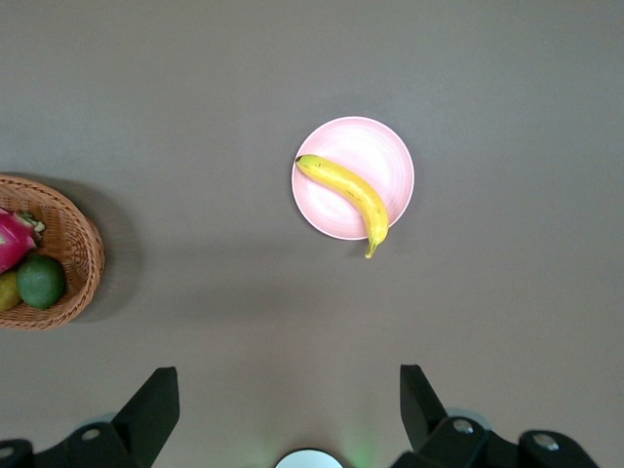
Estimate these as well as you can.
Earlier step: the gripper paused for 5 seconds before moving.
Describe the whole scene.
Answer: A yellow banana rests on a round pink plate on a plain grey surface. At the left edge is a woven brown basket holding a bright pink fruit, a dark green fruit and a yellowish one. Black gripper parts show along the bottom edge.
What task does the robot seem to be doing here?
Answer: Moving fruit between basket and plate
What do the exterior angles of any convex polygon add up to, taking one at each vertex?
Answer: They add up to 360 degrees.
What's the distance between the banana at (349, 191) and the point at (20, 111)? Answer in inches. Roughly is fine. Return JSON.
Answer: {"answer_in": 22}
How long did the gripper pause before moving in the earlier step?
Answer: 5 seconds
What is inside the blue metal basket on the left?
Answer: The basket is brown and woven; it holds fruit.
